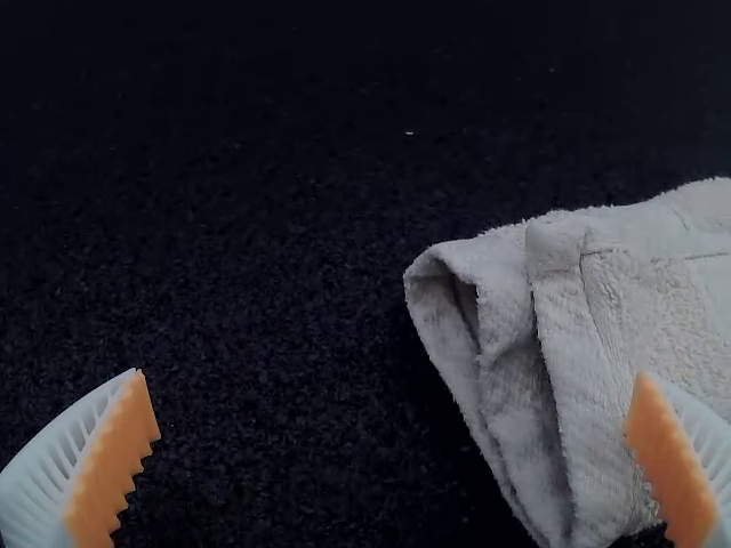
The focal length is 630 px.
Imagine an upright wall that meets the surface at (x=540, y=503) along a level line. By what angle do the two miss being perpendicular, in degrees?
36
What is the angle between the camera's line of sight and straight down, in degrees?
37
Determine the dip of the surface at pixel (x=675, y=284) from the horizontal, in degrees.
11
